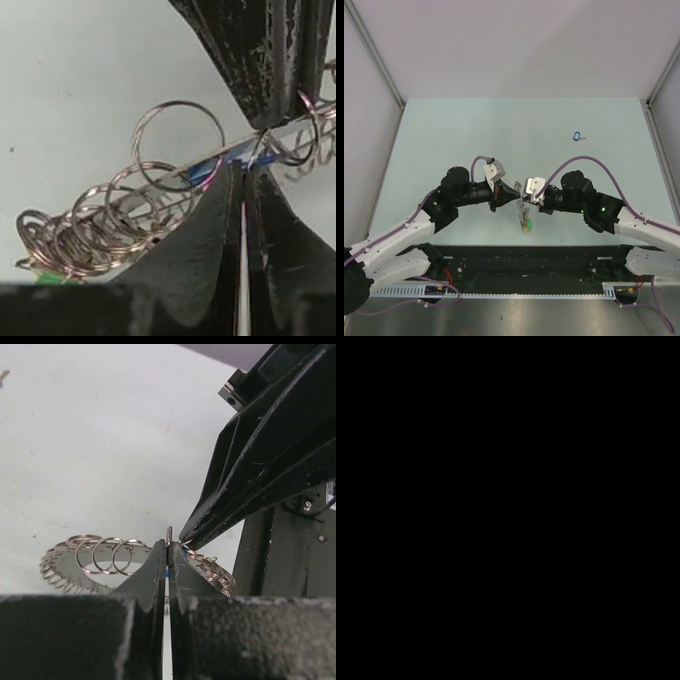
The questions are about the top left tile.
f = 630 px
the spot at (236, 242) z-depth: 0.10 metres
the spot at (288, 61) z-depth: 0.13 metres
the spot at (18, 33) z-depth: 0.34 metres
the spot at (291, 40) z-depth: 0.13 metres
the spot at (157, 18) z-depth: 0.35 metres
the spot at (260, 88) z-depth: 0.14 metres
